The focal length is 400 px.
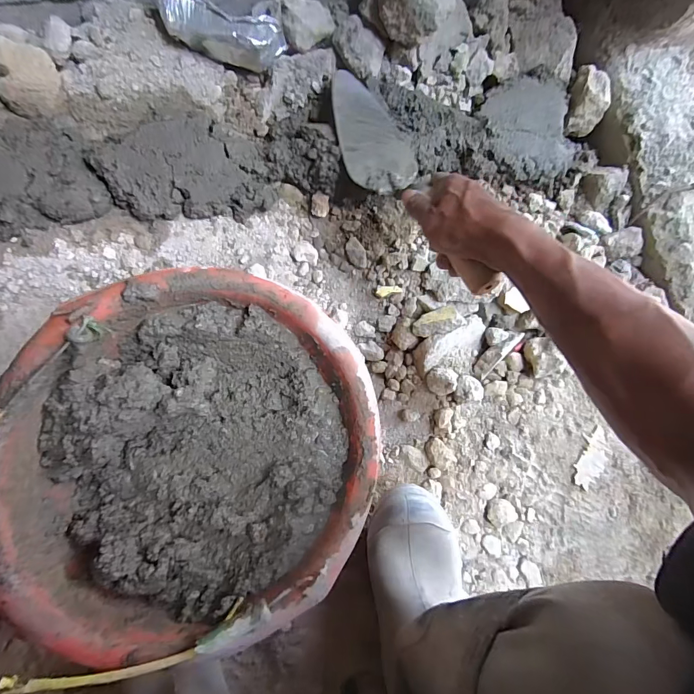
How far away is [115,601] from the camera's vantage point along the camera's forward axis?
0.299m

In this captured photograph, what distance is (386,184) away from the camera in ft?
1.510

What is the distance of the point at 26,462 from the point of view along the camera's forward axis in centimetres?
29.2

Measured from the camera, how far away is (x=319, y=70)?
0.506 metres

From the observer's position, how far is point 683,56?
1.846 ft

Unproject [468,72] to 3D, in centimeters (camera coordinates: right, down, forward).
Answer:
(16.2, -36.6, 53.3)

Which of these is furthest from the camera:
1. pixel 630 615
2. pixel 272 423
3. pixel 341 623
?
pixel 341 623

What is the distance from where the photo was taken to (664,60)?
1.833 ft

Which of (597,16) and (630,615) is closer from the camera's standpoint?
(630,615)

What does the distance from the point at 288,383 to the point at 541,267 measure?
226 mm

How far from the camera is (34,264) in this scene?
441 millimetres

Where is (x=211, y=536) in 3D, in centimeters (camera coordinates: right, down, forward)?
(-11.2, 15.7, 33.0)

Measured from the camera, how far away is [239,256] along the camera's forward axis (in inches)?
19.19

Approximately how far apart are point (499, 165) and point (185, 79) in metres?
0.411

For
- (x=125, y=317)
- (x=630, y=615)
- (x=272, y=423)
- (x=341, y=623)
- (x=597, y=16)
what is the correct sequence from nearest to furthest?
(x=630, y=615)
(x=125, y=317)
(x=272, y=423)
(x=341, y=623)
(x=597, y=16)

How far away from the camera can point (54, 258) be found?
44.4 centimetres

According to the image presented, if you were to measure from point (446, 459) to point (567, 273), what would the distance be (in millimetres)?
316

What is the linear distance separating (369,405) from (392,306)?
0.224 metres

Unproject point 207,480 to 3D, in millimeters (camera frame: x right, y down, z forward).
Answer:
(-122, 116, 348)

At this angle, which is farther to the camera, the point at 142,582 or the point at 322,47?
the point at 322,47

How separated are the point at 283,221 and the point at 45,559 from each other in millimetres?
403

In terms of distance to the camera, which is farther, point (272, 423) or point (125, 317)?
point (272, 423)

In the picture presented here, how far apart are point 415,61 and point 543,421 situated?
1.665 ft
